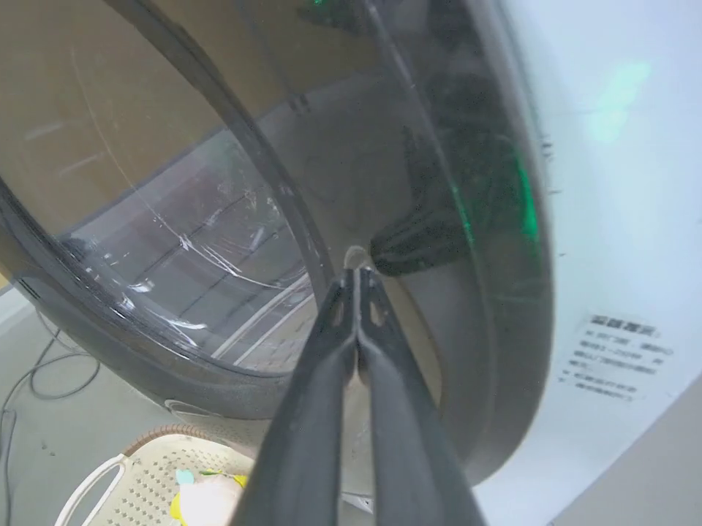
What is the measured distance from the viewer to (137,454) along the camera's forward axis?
0.429 metres

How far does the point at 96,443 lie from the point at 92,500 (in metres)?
0.098

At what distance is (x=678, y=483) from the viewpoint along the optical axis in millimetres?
484

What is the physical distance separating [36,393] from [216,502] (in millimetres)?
545

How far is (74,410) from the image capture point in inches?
25.58

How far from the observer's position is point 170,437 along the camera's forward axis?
0.427m

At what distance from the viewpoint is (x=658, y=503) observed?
47.0cm

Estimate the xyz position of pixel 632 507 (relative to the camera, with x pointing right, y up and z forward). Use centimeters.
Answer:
(39.0, -33.9, 47.1)

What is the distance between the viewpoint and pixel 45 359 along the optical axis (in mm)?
748

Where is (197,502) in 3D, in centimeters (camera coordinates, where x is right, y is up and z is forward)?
(-17.4, -27.3, 39.8)

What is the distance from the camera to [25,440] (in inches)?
24.00

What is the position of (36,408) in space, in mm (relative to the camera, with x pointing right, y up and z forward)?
(-601, -278, 659)

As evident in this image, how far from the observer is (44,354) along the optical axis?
75.7 cm

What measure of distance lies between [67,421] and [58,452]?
57 mm

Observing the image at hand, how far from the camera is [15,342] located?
789 millimetres
